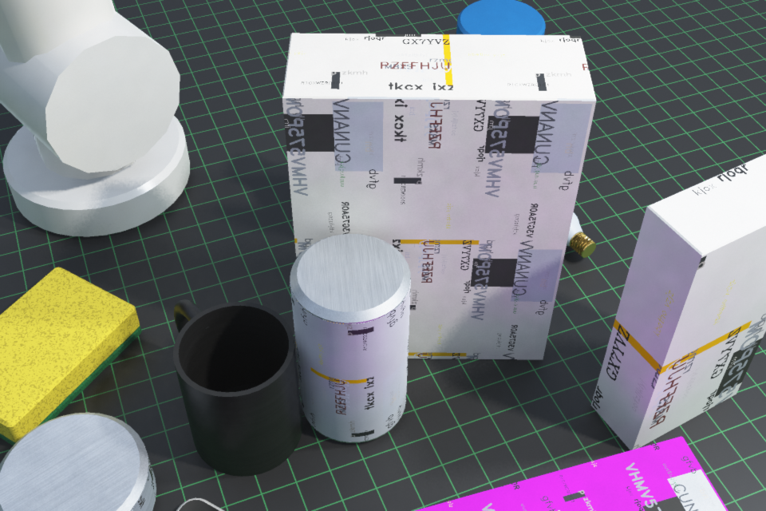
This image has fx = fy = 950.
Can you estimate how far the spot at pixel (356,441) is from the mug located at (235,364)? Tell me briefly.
It's about 0.09 m.
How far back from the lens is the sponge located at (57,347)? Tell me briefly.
Maybe 0.60 m.
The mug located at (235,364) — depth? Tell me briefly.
That's 0.59 m.
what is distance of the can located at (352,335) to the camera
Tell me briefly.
Roughly 0.50 m from the viewpoint.
